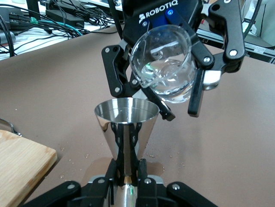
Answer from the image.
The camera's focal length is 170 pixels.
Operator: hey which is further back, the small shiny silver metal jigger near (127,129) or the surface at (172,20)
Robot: The surface at (172,20).
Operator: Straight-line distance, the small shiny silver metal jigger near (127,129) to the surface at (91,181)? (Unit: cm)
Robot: 5.3 cm.
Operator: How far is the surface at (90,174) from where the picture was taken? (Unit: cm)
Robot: 22.1 cm.
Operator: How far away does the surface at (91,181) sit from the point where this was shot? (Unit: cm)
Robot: 12.4 cm.
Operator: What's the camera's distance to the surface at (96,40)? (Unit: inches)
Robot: 27.0 in.
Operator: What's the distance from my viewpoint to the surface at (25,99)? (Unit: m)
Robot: 0.313 m.
